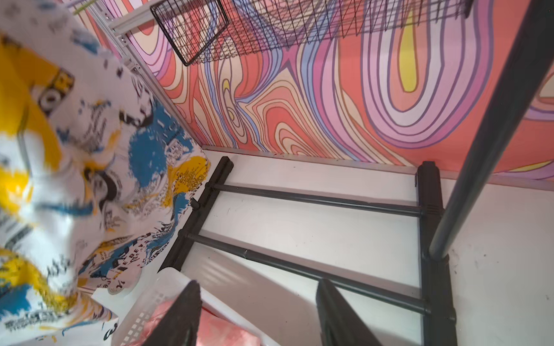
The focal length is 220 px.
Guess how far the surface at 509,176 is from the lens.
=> around 46.1 cm
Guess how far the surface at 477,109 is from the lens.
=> around 41.0 cm
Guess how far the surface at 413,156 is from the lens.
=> around 52.8 cm
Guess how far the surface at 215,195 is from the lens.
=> around 65.8 cm
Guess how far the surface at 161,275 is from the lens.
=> around 43.1 cm
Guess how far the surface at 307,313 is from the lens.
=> around 41.3 cm
